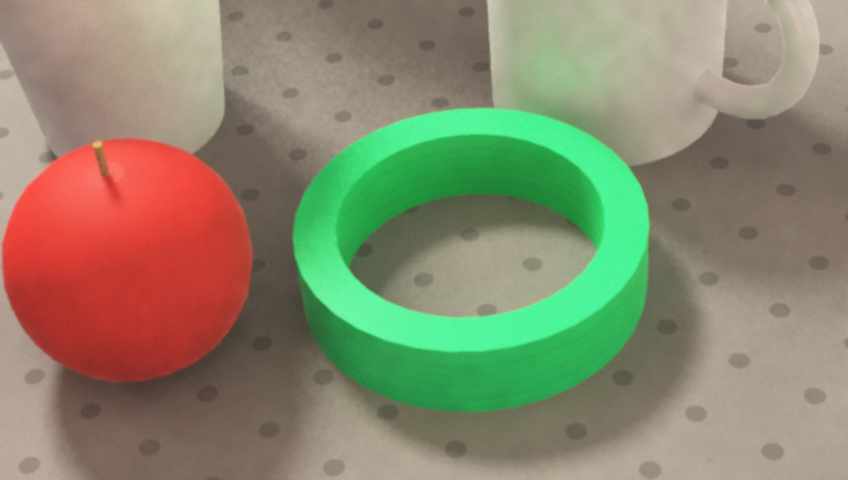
**Question:** How far from the camera would you say the surface at 31,5 is?
1. 18.5 inches
2. 40.0 inches
**Answer:** 1

**Question:** Give me the range from the camera to the surface at 555,8.
1. 8.6 inches
2. 18.6 inches
**Answer:** 2

**Question:** What is the Euclidean distance between the surface at 442,21 and the surface at 514,422?
1. 1.7 inches
2. 7.3 inches
3. 3.5 inches
4. 0.8 inches
**Answer:** 2

**Question:** Tell me how far into the scene the surface at 508,97 sits, measured from the camera.
1. 20.2 inches
2. 13.9 inches
3. 9.6 inches
4. 6.6 inches
**Answer:** 1

**Question:** depth of the surface at 442,21
1. 22.5 inches
2. 7.2 inches
3. 15.3 inches
4. 10.5 inches
**Answer:** 1

**Question:** Estimate how far from the lens the surface at 578,203 is.
1. 5.9 inches
2. 19.0 inches
3. 10.5 inches
**Answer:** 2

**Question:** Does the surface at 514,422 lie beyond 7 inches of the camera?
1. Yes
2. No
**Answer:** 1

**Question:** Looking at this photo, what's the depth of the surface at 191,102?
1. 38.3 inches
2. 10.7 inches
3. 20.2 inches
**Answer:** 3

